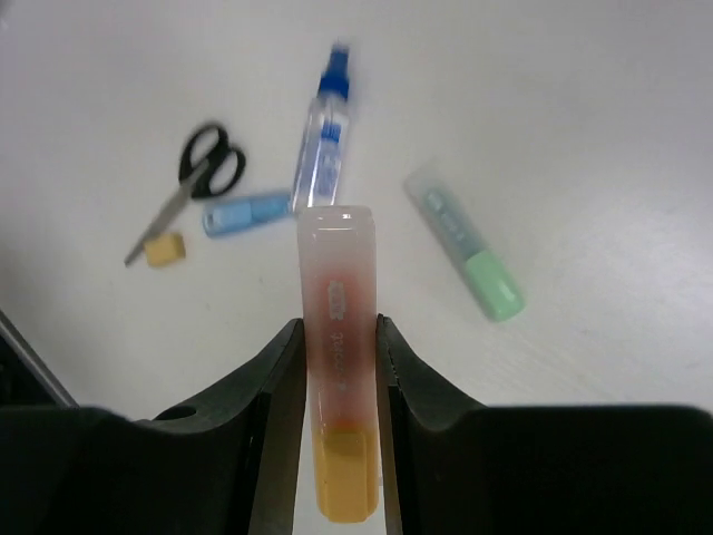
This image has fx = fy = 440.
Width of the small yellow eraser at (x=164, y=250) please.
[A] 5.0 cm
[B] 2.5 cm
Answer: [B]
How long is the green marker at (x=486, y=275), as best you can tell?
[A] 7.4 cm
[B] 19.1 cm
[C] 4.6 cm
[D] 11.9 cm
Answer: [D]
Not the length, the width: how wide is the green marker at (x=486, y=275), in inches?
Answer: 0.9 in
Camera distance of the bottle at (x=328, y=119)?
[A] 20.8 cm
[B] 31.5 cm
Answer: [B]
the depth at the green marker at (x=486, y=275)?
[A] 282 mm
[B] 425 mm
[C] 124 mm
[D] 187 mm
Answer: [A]
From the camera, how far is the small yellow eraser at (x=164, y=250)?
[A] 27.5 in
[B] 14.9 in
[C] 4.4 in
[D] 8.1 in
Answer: [B]
